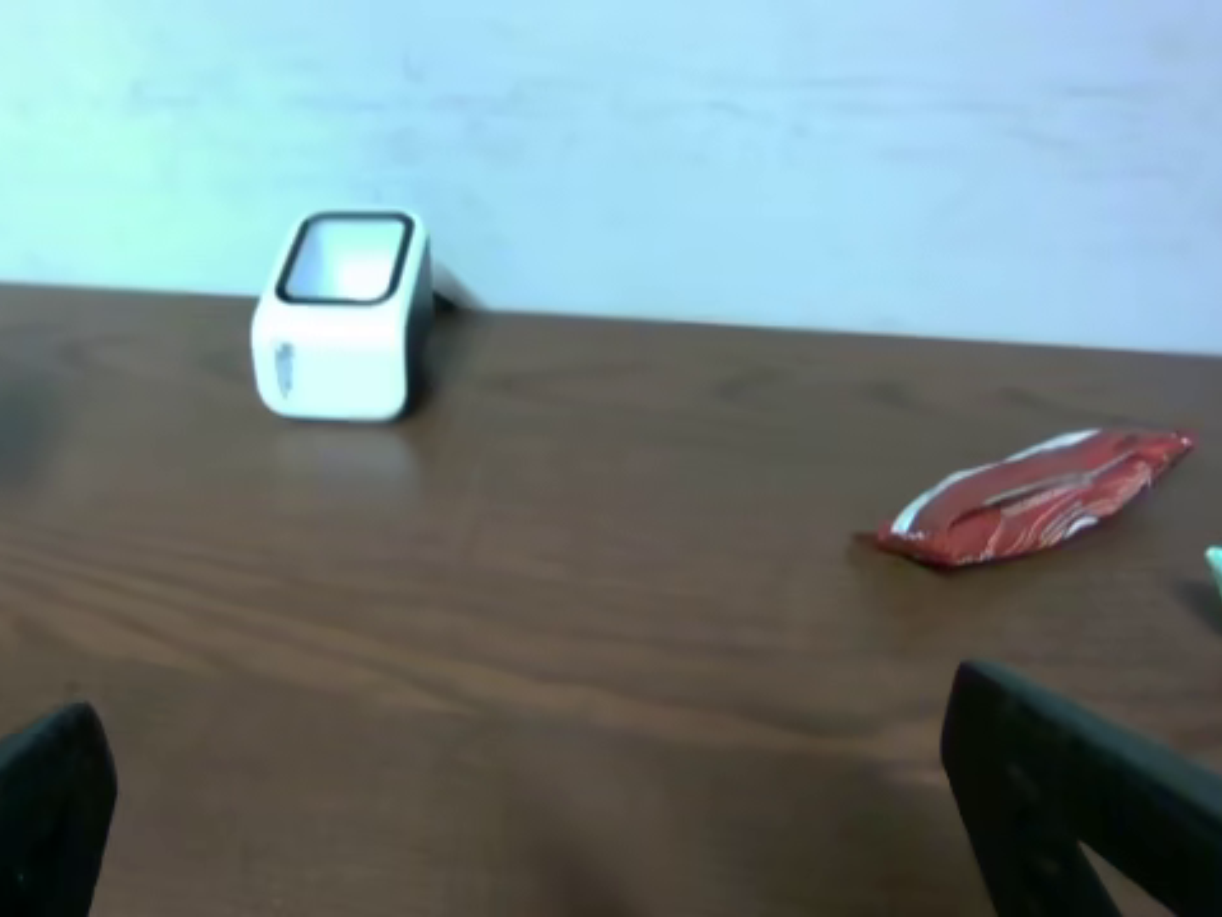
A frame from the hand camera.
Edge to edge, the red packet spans 4.3 cm.
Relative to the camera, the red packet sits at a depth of 34.9 cm.
